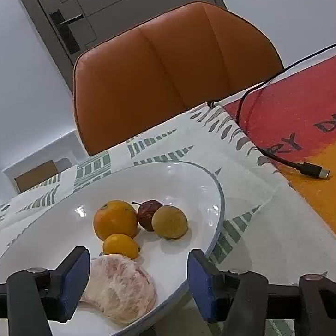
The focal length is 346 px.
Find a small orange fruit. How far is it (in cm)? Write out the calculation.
Location: (121, 245)
Edges: (103, 242), (139, 249)
Size in the image = sqrt((139 - 103)**2 + (249 - 242)**2) = 37 px
True size ~ 2.9 cm
Distance = focal length * true size / size in the image = 346 * 2.9 / 37 = 27.1 cm
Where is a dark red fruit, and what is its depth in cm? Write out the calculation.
Location: (149, 213)
Edges: (142, 227), (152, 199)
Size in the image = sqrt((152 - 142)**2 + (227 - 199)**2) = 30 px
True size ~ 2.4 cm
Distance = focal length * true size / size in the image = 346 * 2.4 / 30 = 27.7 cm
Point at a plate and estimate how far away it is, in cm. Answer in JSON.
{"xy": [43, 237], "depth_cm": 32.5}
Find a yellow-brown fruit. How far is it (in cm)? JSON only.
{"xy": [170, 221], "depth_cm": 25.8}
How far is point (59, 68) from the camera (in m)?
1.646
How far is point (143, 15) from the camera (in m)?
1.582
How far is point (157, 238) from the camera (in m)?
0.277
